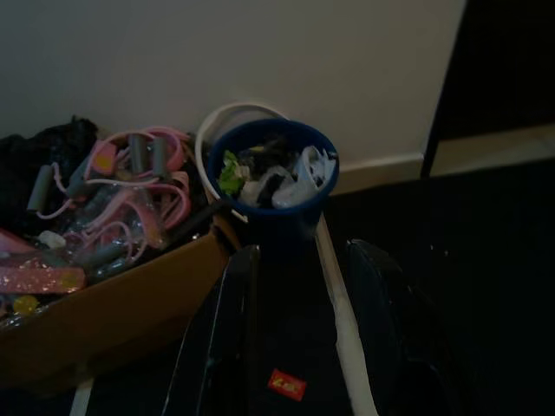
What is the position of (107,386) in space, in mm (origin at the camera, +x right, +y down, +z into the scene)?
(-390, 410, 805)

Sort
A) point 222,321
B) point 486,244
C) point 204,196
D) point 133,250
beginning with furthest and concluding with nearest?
point 486,244, point 204,196, point 133,250, point 222,321

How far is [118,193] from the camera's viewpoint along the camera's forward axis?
691mm

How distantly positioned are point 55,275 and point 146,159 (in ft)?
0.94

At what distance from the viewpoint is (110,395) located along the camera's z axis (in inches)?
31.20

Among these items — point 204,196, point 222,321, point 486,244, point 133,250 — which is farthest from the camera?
point 486,244

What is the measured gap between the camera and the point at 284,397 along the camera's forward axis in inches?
29.49

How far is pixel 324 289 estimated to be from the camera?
908 millimetres

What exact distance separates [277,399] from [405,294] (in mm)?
772

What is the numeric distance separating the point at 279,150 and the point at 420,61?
1.278ft

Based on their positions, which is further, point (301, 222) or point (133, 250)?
point (301, 222)

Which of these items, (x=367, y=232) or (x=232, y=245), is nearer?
(x=232, y=245)

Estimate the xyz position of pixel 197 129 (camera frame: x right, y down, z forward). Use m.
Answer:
(-0.212, -0.195, 0.911)

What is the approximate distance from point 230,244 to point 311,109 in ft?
1.34

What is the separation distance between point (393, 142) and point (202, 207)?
1.928 feet

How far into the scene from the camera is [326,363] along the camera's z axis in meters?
0.78

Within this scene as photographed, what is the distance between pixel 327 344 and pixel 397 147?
584 mm

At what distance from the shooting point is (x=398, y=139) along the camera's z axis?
1.01m

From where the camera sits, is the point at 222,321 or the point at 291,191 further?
the point at 291,191

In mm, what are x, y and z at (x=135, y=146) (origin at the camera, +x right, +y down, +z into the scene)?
(-306, -126, 753)

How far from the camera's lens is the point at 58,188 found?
2.390 ft

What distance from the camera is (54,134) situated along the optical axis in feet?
2.67

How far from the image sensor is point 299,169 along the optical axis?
81.6 cm
